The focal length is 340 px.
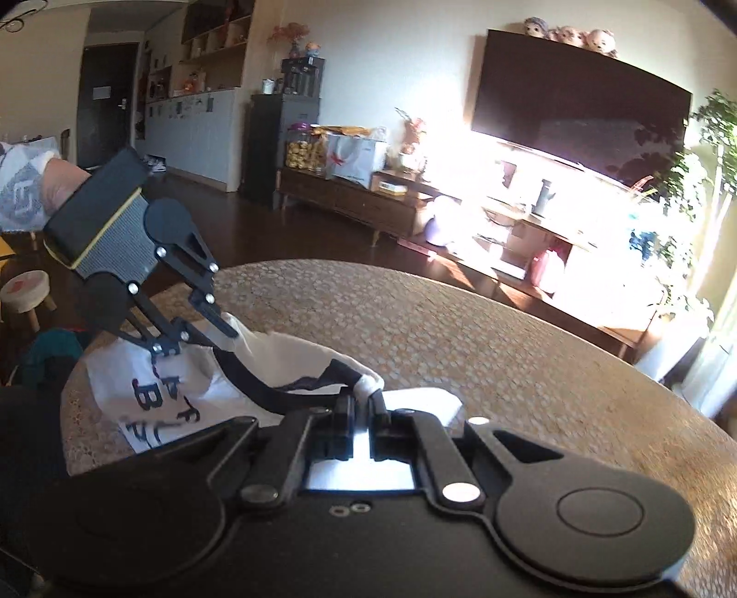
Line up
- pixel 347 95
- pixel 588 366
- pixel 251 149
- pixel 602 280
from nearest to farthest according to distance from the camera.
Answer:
pixel 588 366 < pixel 602 280 < pixel 347 95 < pixel 251 149

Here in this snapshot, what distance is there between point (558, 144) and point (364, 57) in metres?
1.448

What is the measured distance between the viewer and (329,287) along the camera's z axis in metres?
0.583

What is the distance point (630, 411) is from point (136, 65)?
19.504ft

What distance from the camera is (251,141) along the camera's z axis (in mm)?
2423

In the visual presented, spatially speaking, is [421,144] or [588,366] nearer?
[588,366]

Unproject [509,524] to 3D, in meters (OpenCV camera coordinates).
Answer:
(0.025, 0.036, 0.046)

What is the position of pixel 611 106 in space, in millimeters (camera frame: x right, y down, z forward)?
(1256, -1048, 1134)

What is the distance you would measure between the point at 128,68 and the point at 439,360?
5664 millimetres

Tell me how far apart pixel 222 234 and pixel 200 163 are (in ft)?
5.131

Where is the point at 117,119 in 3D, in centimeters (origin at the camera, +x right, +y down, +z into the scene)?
(-353.1, -280.5, 335.8)

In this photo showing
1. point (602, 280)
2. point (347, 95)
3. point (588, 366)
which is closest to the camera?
point (588, 366)

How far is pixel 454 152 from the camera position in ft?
5.970

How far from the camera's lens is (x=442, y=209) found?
175.8cm

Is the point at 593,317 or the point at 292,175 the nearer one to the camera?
the point at 593,317

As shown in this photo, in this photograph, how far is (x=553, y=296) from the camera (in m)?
1.493

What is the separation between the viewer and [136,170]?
0.641 ft

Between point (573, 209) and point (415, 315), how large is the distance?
153.6cm

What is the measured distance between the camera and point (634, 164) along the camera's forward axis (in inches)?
46.69

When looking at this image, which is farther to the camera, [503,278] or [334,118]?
[334,118]

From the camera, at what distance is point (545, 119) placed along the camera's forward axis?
1398 millimetres

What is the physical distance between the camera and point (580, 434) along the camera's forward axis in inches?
13.88

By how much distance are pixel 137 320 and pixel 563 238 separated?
1.627 m
